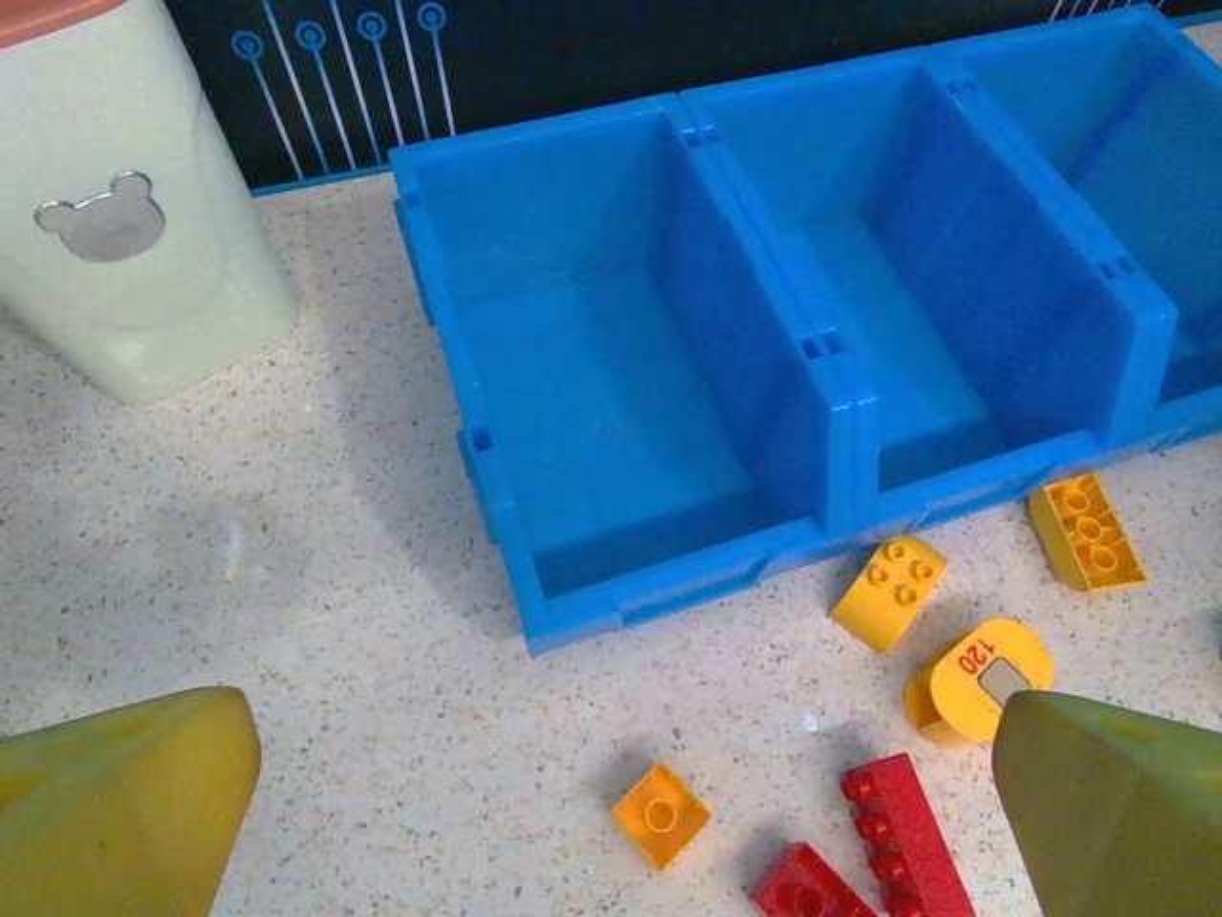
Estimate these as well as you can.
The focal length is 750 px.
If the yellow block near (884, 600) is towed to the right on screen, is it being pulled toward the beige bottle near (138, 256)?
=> No.
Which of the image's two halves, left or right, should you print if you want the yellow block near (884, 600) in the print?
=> Right.
